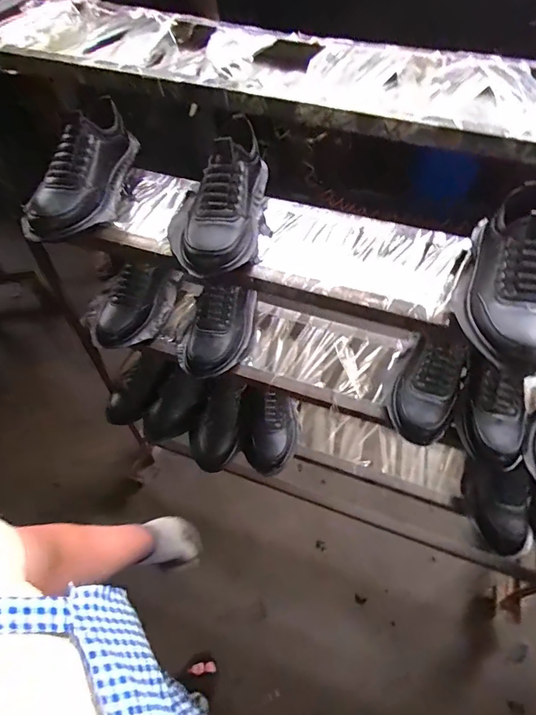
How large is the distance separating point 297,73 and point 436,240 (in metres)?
0.329

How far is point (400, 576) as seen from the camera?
1505 mm

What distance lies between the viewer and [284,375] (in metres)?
0.886

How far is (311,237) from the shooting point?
69.8 centimetres

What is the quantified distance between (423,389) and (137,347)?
57.1 cm

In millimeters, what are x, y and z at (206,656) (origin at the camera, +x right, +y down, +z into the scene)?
(-192, 937, 1364)

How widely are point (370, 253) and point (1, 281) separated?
2444mm

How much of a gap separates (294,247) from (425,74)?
0.969 ft

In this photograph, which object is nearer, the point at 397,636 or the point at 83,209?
the point at 83,209

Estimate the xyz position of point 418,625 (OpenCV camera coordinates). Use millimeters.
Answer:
(492, 877, 1424)

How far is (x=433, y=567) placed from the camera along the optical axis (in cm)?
149.9

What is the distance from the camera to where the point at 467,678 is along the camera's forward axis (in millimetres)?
1354

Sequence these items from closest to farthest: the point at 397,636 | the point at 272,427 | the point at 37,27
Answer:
the point at 37,27
the point at 272,427
the point at 397,636

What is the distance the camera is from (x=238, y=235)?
0.614 metres

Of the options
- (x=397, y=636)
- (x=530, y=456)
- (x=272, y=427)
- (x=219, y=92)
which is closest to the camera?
(x=219, y=92)

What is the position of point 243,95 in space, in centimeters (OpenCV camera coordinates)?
(-2.4, -25.8, 42.9)

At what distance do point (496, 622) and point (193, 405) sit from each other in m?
1.218

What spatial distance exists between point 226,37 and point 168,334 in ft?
1.847

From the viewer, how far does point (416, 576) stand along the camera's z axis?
150.0 cm

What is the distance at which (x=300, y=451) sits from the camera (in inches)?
42.20

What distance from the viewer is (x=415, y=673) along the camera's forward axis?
1.347m

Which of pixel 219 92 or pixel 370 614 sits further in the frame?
pixel 370 614

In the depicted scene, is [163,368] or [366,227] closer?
[366,227]
